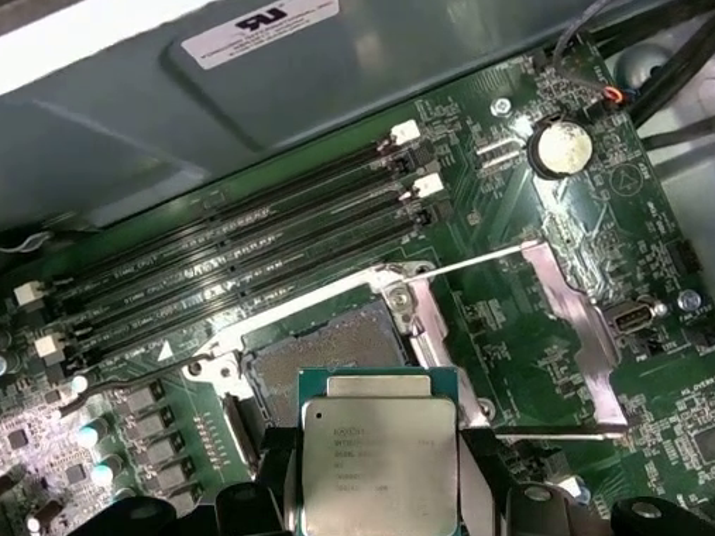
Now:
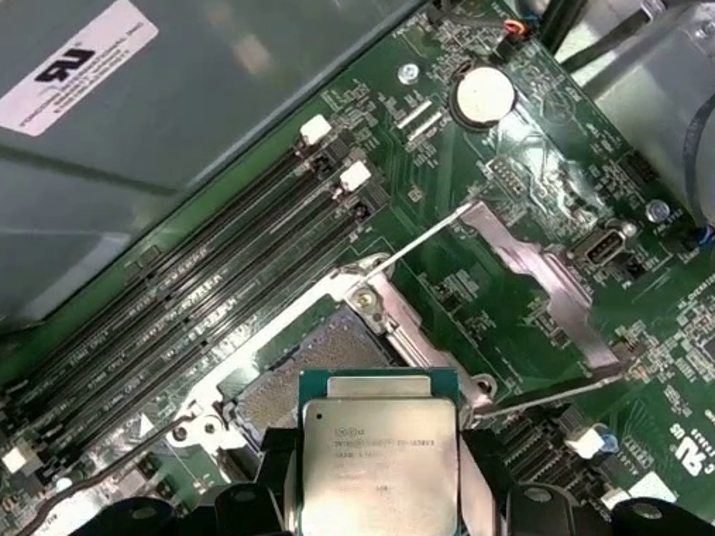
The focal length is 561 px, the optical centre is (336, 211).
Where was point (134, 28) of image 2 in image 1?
[324, 4]
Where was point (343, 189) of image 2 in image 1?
[412, 194]
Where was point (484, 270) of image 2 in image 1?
[515, 305]
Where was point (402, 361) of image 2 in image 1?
[417, 363]
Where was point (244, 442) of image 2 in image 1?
[251, 394]
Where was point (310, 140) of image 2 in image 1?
[398, 140]
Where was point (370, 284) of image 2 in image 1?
[410, 286]
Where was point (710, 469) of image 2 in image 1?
out of view
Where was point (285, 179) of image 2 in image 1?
[359, 169]
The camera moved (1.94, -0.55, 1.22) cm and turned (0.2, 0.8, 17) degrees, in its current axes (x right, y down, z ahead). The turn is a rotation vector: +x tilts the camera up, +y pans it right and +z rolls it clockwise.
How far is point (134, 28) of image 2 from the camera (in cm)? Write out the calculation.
Same point in image 1: (324, 4)
Lens distortion: small
Corrected for the turn = (324, 4) rotated by (-0.2, -0.8, -17) degrees = (257, 20)
Parallax in x = 257 - 134 = 123 px
Pixels from centre = 257 - 336 = -79 px
Depth = (focal length * move right - pixels from centre * move ahead) / parallax = (561 * 1.94 - (-79) * 1.22) / 123 = (1088.34 - (-96.38)) / 123 = 1184.72 / 123 = 9.6 cm
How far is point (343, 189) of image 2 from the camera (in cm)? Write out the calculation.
Same point in image 1: (412, 194)
Lens distortion: small
Corrected for the turn = (412, 194) rotated by (-0.2, -0.8, -17) degrees = (396, 176)
Parallax in x = 396 - 343 = 53 px
Pixels from centre = 396 - 336 = 60 px
Depth = (focal length * move right - pixels from centre * move ahead) / parallax = (561 * 1.94 - 60 * 1.22) / 53 = (1088.34 - 73.2) / 53 = 1015.14 / 53 = 19.2 cm
